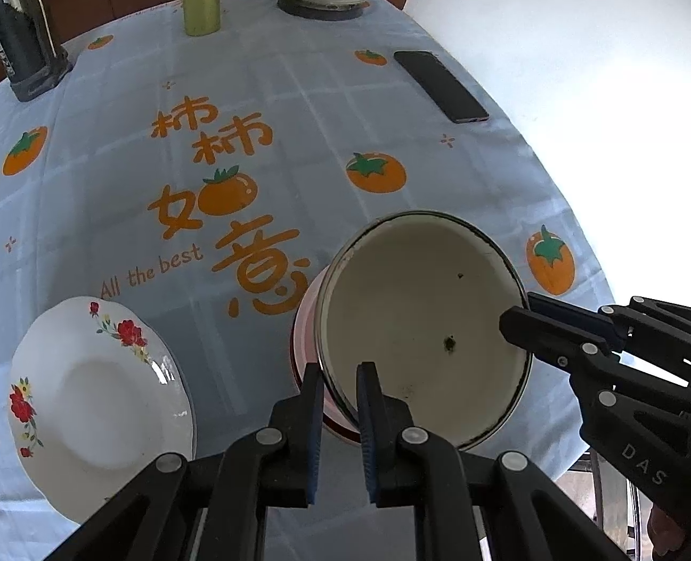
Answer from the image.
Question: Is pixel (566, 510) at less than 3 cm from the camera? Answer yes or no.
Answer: no

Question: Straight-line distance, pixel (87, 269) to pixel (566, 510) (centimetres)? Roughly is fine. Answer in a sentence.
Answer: The estimated distance from pixel (566, 510) to pixel (87, 269) is 35 cm.

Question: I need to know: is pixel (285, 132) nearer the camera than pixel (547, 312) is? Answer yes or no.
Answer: no

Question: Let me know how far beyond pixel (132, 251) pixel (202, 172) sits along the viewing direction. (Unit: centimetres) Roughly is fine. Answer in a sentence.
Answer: Compared with pixel (132, 251), pixel (202, 172) is farther from the lens by 4 cm.

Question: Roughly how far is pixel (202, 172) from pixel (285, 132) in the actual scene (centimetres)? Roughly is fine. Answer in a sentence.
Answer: The distance of pixel (202, 172) from pixel (285, 132) is about 10 cm.

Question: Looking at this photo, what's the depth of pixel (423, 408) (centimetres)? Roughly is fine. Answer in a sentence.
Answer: Pixel (423, 408) is at a depth of 15 cm.

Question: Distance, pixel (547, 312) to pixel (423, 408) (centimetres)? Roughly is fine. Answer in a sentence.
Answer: The Euclidean distance from pixel (547, 312) to pixel (423, 408) measures 8 cm.

